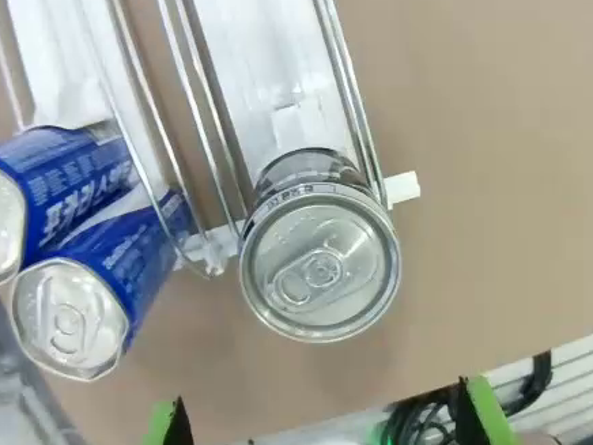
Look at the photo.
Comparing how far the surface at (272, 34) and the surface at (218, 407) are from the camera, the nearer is the surface at (272, 34).
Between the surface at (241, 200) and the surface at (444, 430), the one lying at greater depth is the surface at (444, 430).
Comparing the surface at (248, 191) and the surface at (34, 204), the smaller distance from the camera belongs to the surface at (34, 204).
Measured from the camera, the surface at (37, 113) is 28 centimetres away.
